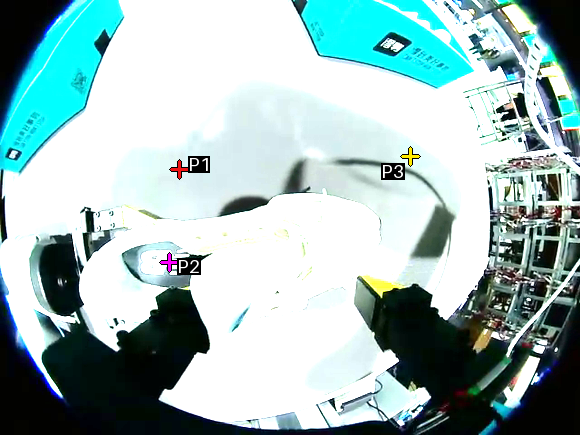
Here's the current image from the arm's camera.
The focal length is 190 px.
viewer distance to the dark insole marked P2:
15 centimetres
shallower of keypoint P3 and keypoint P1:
keypoint P1
